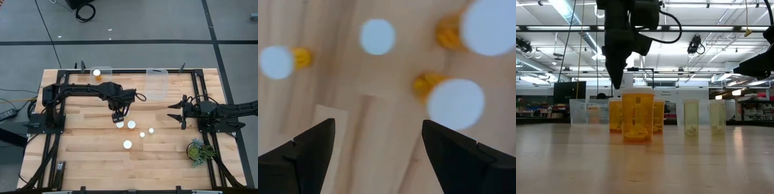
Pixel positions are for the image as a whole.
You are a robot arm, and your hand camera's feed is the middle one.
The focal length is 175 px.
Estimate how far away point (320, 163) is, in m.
0.081
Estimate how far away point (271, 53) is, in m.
0.131
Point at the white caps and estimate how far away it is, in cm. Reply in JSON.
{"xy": [455, 103], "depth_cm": 14.1}
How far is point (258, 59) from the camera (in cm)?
19.2
